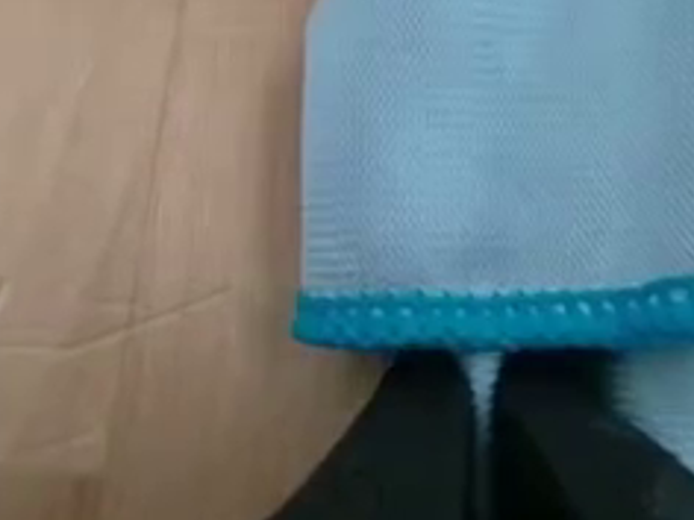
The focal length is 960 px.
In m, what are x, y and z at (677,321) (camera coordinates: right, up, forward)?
(0.032, -0.006, 0.092)

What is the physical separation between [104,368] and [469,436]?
40mm

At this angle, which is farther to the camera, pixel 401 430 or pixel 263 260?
pixel 263 260

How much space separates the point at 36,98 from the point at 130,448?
3.9 centimetres

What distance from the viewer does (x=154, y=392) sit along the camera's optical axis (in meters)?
0.103

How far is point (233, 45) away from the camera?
0.358 feet

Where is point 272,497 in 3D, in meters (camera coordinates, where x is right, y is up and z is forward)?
(-0.008, -0.026, 0.104)

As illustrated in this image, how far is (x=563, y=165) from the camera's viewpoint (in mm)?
101

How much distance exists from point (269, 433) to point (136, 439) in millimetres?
14

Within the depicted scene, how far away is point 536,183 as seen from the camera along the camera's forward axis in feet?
0.331

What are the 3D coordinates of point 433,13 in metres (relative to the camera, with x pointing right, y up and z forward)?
(0.010, 0.027, 0.104)

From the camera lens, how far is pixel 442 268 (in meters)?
0.099

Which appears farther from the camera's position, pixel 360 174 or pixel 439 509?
pixel 360 174

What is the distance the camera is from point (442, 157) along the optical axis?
0.334 feet

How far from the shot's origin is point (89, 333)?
10.2cm

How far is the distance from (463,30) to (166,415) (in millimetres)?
53

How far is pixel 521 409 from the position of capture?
8.6 cm

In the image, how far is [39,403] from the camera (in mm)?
100

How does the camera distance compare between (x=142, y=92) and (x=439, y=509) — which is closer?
(x=439, y=509)
